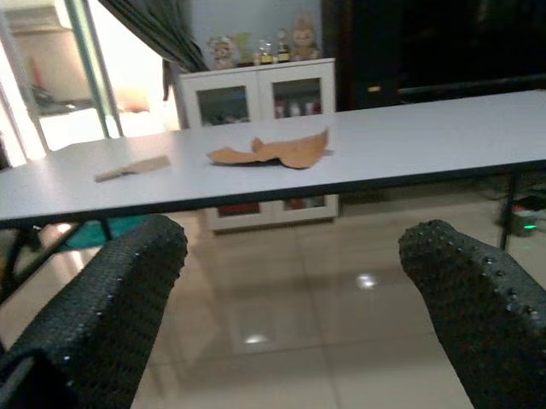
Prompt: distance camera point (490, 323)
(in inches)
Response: 2.6

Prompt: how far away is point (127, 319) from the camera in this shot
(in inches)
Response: 2.7

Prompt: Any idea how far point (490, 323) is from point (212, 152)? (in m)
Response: 0.698

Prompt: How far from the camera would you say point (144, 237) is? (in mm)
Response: 83

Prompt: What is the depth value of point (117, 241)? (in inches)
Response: 3.1

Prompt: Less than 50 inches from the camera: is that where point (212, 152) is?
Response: Yes

